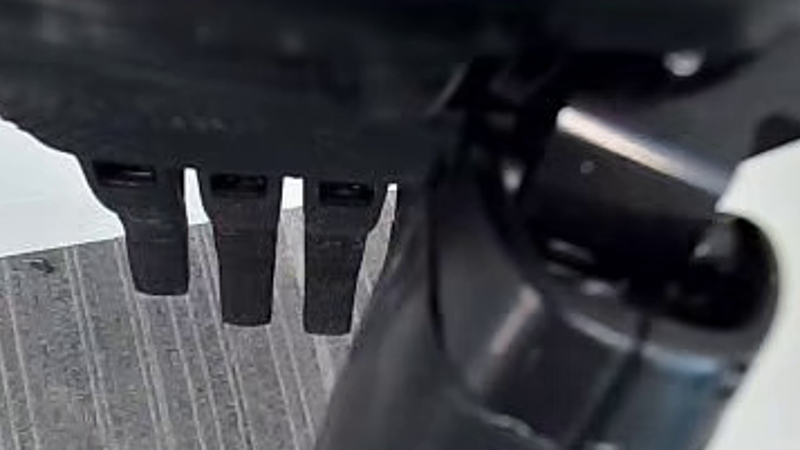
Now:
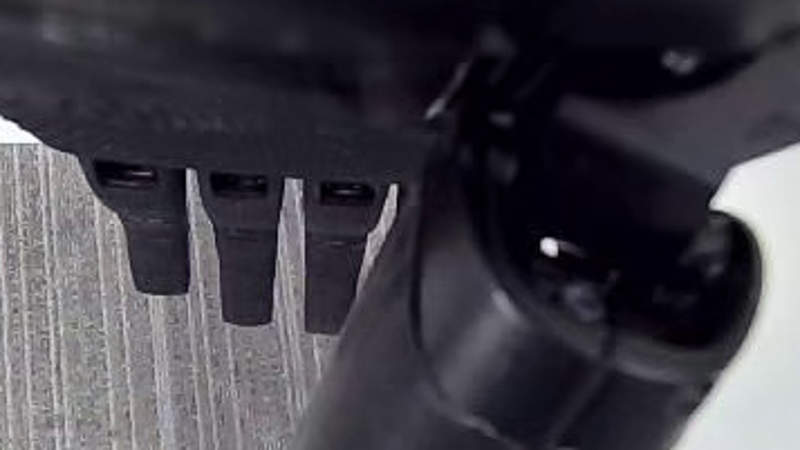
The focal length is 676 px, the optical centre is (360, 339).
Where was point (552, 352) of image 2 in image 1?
on the gripper
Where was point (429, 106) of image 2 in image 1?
on the gripper
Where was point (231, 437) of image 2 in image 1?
out of view
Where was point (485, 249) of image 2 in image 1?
on the gripper
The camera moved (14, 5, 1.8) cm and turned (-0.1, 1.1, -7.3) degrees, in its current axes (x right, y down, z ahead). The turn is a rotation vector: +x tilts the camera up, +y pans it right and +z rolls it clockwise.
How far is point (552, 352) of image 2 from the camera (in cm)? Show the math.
Match in image 1: it moves with the camera, so can't triangulate
Depth: about 5.0 cm
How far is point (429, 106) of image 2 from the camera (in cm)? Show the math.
Match in image 1: it moves with the camera, so can't triangulate
Depth: about 5.5 cm
